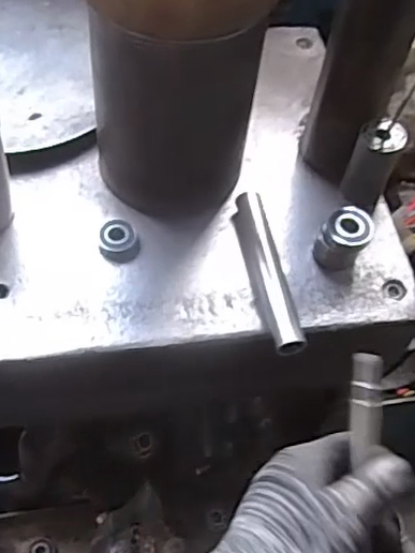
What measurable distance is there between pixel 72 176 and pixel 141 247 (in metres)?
0.100

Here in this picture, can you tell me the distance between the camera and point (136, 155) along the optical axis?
543 millimetres

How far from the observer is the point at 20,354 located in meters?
0.508

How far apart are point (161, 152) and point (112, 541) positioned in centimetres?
51.5

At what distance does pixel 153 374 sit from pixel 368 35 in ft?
1.551

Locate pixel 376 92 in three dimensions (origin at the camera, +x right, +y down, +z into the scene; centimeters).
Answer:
(14.0, -15.2, 56.2)

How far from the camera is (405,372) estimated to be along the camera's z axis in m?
0.719

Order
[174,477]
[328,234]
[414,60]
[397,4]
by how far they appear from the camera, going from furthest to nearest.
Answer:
[174,477], [414,60], [328,234], [397,4]

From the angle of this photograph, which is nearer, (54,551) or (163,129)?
(163,129)

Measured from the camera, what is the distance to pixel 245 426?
87.6cm

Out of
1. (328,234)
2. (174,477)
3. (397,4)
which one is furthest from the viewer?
(174,477)

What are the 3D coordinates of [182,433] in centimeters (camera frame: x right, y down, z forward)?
(-3.2, 19.9, 85.0)

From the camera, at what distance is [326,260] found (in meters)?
0.572

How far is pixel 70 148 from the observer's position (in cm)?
61.8

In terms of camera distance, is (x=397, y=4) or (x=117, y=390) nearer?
(x=397, y=4)

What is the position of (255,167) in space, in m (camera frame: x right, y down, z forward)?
(0.045, -0.102, 0.633)

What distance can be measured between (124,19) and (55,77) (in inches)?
9.30

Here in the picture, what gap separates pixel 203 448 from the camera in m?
0.863

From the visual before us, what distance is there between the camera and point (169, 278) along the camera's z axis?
554mm

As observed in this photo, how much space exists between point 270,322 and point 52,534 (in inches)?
20.51

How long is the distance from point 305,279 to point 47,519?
1.797ft

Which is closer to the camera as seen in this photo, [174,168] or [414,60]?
[174,168]

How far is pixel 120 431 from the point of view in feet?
2.665
